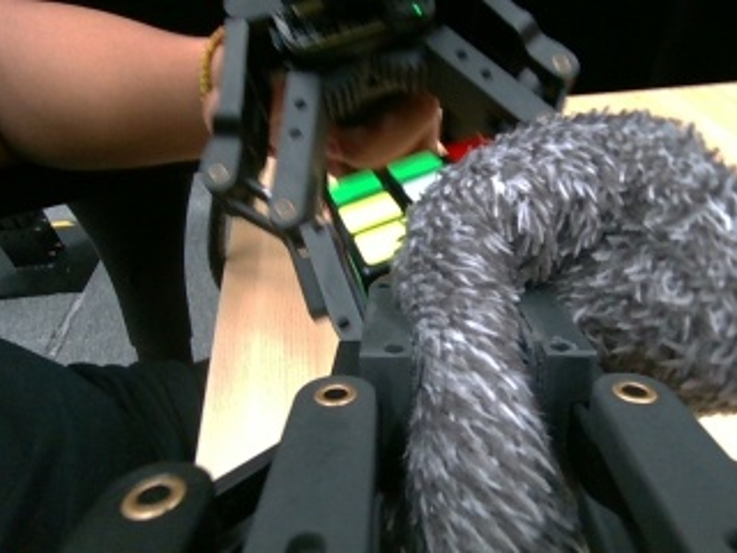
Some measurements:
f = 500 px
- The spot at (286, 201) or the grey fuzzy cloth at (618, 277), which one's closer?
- the grey fuzzy cloth at (618, 277)
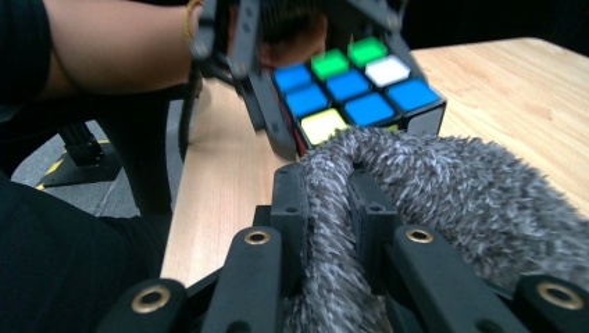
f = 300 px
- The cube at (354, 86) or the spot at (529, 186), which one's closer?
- the spot at (529, 186)
